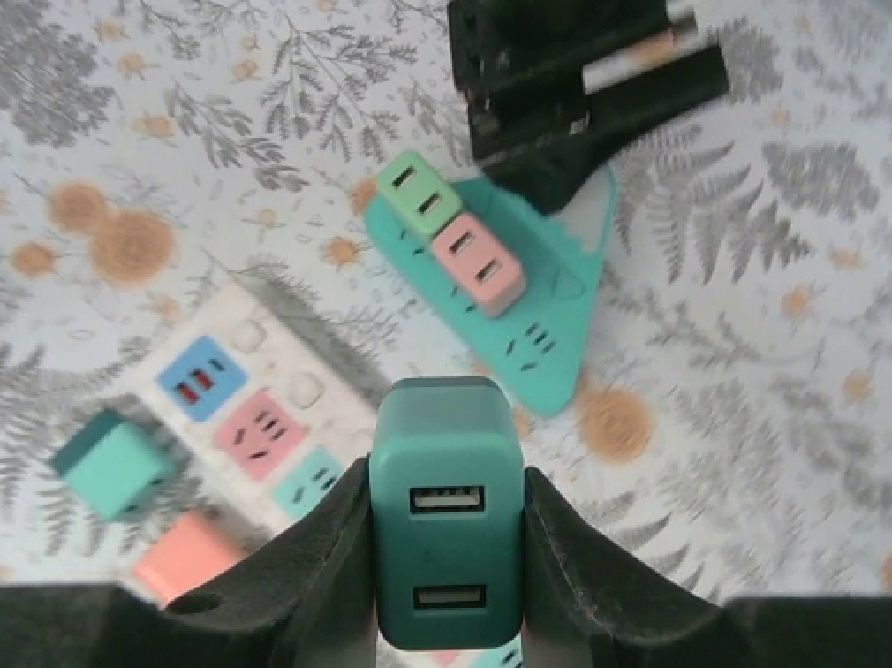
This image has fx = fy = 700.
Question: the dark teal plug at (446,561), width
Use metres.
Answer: About 0.025 m, judging by the image.

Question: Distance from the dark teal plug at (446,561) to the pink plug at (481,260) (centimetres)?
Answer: About 21.7 cm.

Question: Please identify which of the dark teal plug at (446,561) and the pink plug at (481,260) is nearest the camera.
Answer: The dark teal plug.

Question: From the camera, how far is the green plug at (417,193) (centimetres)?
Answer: I'd estimate 32.3 cm.

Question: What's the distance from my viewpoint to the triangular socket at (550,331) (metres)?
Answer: Roughly 0.357 m.

